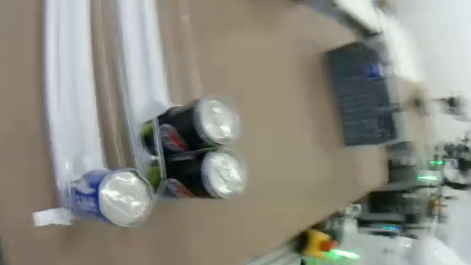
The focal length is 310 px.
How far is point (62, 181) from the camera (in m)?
0.353
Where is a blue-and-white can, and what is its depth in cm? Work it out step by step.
Position in the image: (116, 198)
Edge pixels: (112, 171), (112, 223)
Apparent size = 223 - 171 = 52 px
Actual size ≈ 4.5 cm
Depth = focal length * actual size / apparent size = 310 * 4.5 / 52 = 26.8 cm
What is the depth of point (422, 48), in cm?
287.7
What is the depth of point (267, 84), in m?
0.613
